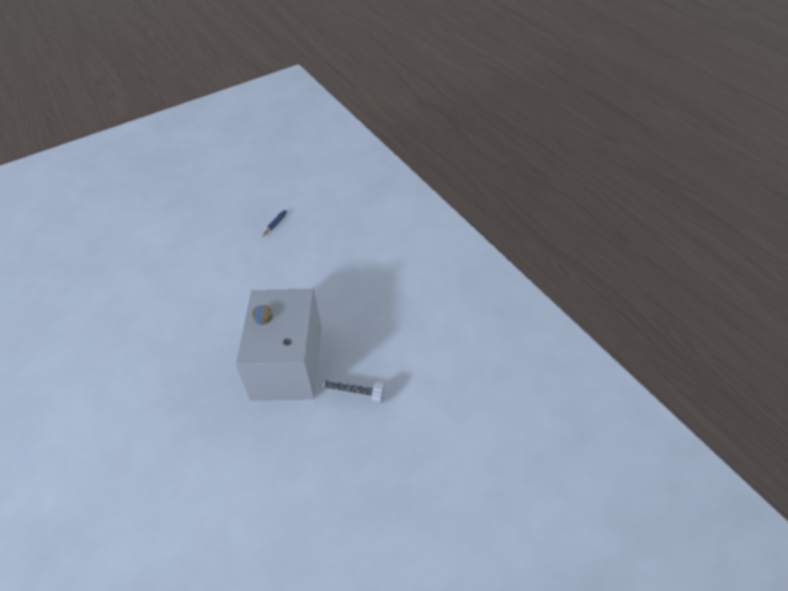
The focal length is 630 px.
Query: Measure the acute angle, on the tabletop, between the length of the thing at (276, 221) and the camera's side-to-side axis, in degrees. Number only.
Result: 63
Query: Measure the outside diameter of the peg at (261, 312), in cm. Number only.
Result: 1.7
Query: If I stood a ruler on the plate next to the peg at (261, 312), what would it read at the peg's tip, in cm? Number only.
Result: 0.7
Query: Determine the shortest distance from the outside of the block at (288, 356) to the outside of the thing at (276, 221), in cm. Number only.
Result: 13.1
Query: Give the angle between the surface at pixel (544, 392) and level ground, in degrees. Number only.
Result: 0
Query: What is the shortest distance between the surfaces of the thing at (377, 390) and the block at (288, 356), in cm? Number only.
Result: 0.9
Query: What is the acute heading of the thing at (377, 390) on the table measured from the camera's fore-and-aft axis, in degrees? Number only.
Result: 74
